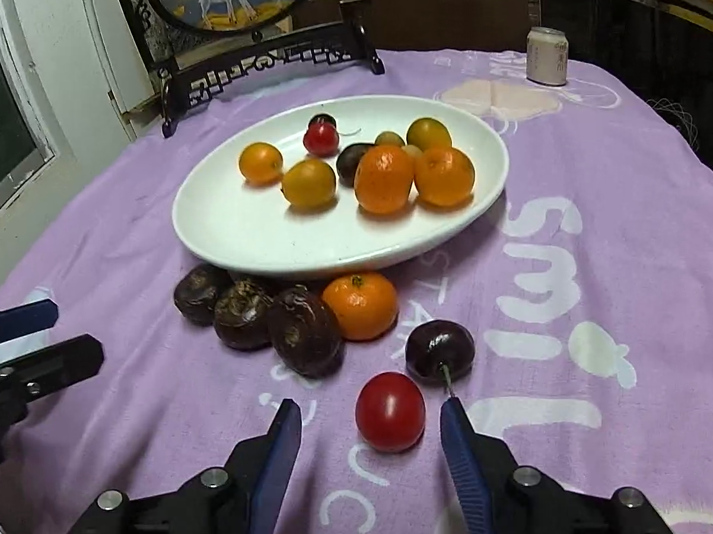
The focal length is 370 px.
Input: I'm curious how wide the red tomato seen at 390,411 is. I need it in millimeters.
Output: I'd say 28 mm.
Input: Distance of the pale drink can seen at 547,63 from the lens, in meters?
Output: It's 0.396 m away.
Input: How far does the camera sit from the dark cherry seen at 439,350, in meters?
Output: Somewhere near 0.153 m.
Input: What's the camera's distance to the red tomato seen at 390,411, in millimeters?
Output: I'd say 137 mm.
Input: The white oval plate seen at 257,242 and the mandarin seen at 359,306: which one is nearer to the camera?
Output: Going with the mandarin.
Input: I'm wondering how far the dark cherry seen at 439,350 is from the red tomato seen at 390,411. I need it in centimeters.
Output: It's about 3.5 cm.
